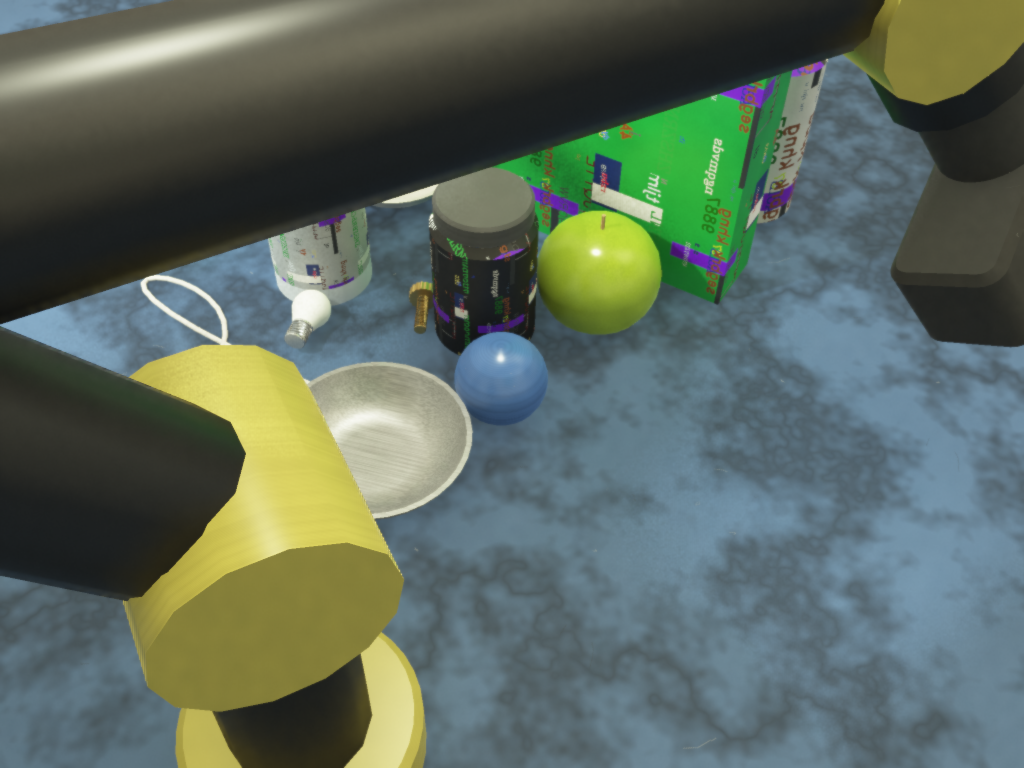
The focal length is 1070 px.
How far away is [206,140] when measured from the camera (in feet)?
0.82

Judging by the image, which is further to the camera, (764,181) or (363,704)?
(764,181)

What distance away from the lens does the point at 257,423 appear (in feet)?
1.13

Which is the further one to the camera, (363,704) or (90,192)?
(363,704)

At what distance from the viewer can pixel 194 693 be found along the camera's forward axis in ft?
1.11

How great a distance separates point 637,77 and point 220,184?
133 mm

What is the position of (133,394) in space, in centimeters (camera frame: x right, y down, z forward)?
(-10.9, 0.3, 30.7)

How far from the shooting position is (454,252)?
605mm

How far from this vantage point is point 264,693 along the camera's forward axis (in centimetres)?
35.9

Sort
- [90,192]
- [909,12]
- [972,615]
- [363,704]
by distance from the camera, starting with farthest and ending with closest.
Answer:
[972,615], [363,704], [909,12], [90,192]

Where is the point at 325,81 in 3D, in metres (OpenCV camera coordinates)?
(-0.046, -0.075, 0.265)

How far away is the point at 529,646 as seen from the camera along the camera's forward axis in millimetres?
541

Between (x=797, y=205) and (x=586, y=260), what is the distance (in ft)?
0.73

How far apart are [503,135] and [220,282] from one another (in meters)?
0.46

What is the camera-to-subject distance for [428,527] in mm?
588

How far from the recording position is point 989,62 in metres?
0.41

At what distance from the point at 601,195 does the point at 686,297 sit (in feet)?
0.29
